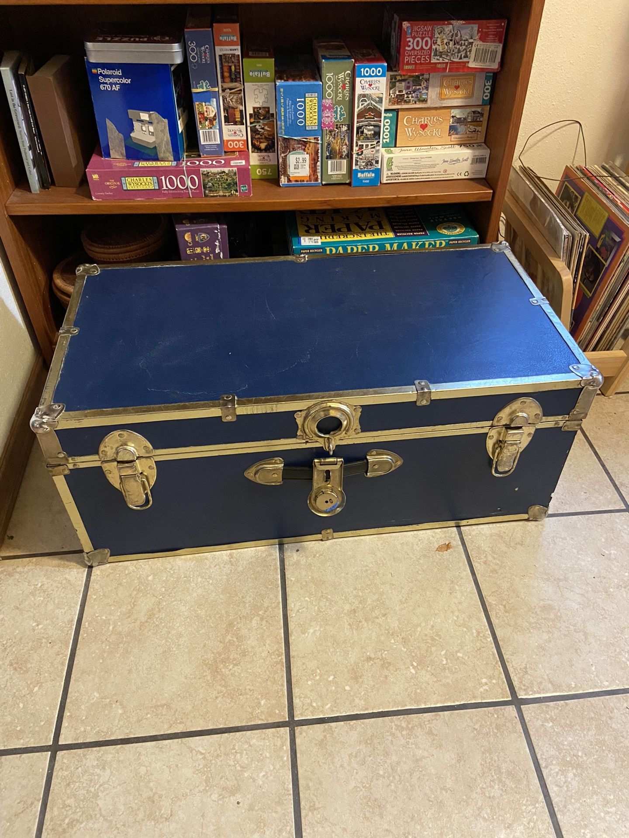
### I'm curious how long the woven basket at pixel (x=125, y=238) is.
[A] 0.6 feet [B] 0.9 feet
[A]

